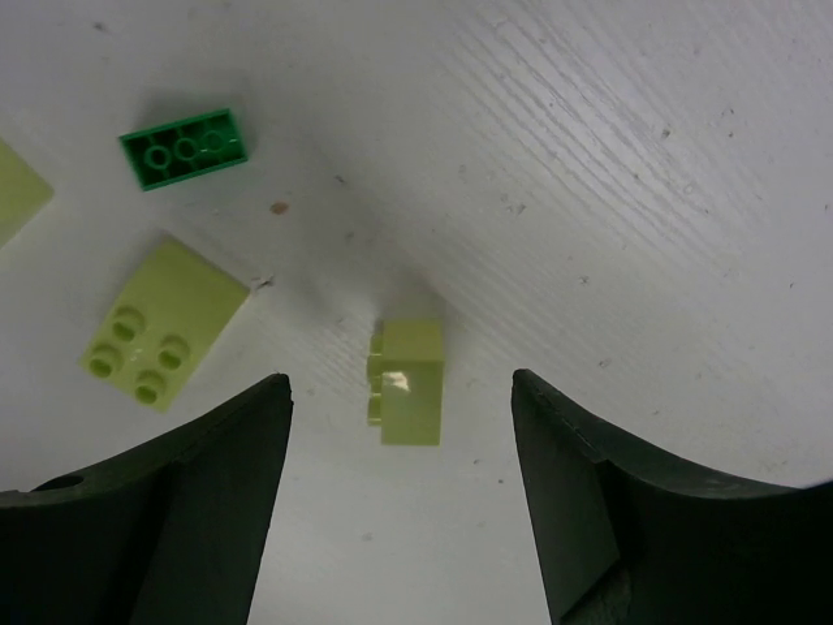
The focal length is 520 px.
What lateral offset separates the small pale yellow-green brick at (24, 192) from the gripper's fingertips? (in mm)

117 left

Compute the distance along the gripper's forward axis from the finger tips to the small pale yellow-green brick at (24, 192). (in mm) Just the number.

50

